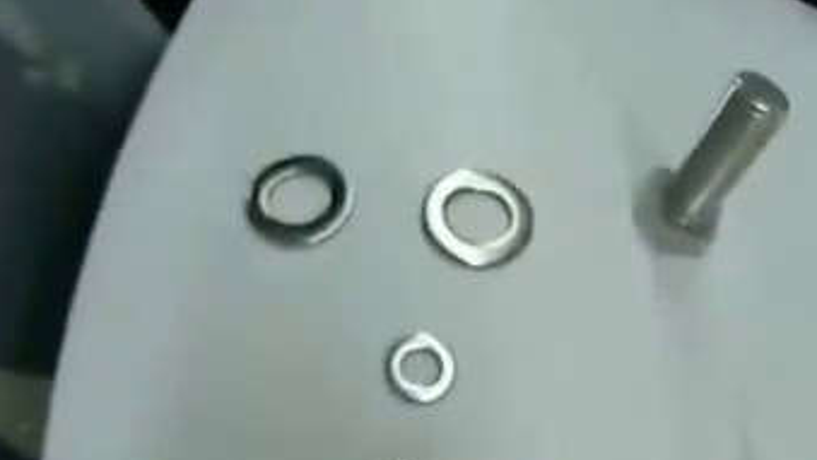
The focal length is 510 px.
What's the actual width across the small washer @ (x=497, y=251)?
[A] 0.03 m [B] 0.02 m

A

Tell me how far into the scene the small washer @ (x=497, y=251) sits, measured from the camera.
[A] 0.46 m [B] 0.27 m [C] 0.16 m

C

